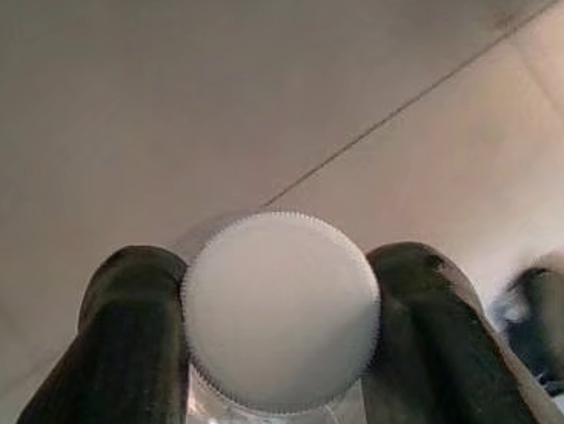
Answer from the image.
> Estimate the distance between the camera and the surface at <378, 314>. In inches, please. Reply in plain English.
Estimated at 3.4 in.
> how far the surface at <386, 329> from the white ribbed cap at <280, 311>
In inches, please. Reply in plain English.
0.6 in
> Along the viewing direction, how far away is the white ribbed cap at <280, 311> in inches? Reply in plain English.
That's 3.3 in.
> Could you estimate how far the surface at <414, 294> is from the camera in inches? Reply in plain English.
Maybe 3.2 in.
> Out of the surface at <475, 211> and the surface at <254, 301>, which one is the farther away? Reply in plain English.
The more distant is the surface at <475, 211>.
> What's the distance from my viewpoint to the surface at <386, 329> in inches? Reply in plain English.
I'd say 3.3 in.
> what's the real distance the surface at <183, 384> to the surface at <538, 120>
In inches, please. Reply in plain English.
My estimate is 24.7 in.
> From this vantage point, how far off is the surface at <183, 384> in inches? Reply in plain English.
3.0 in or so.
